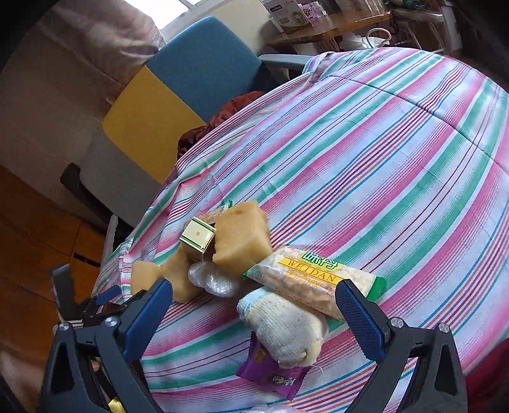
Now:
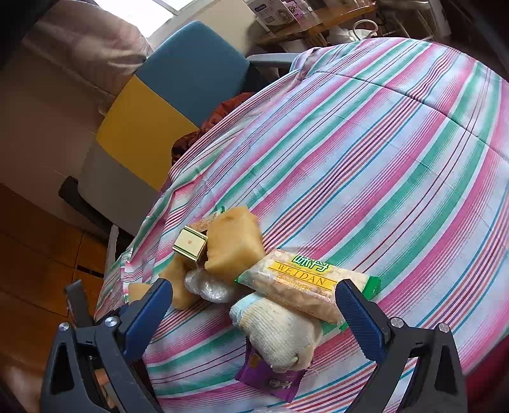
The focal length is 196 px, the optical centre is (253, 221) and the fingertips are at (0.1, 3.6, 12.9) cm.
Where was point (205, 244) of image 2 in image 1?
[213, 236]
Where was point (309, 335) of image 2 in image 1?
[317, 331]
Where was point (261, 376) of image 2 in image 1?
[265, 372]
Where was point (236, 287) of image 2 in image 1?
[242, 282]
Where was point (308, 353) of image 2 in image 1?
[316, 348]
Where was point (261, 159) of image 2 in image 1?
[272, 157]
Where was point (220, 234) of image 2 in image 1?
[228, 227]
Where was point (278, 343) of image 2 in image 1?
[287, 338]
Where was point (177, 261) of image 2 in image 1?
[180, 253]
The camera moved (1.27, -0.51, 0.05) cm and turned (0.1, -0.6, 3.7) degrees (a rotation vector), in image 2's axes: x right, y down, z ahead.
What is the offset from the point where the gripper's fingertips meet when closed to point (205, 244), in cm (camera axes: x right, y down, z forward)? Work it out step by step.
Match in image 1: (213, 236)
Lens distortion: too large to triangulate
Depth by eye ≈ 20.7 cm
Right of the camera = (x - centre x) * depth / focal length = (205 - 253) * 20.7 / 196 = -5.1 cm
Down from the camera = (y - centre y) * depth / focal length = (244 - 221) * 20.7 / 196 = 2.4 cm
Offset = (right, down, depth) - fingertips = (-5.1, 2.4, 20.7) - (0.1, 3.6, 12.9) = (-5.2, -1.2, 7.8) cm
Between the fingers? no
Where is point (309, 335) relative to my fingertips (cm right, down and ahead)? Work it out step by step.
Match in image 1: (317, 331)
Lens distortion: too large to triangulate
Depth by eye ≈ 11.7 cm
Right of the camera ≈ 3.9 cm
Down from the camera ≈ 8.0 cm
Offset = (right, down, depth) - fingertips = (3.9, 8.0, 11.7) - (0.1, 3.6, 12.9) = (3.8, 4.4, -1.2) cm
Between the fingers? no
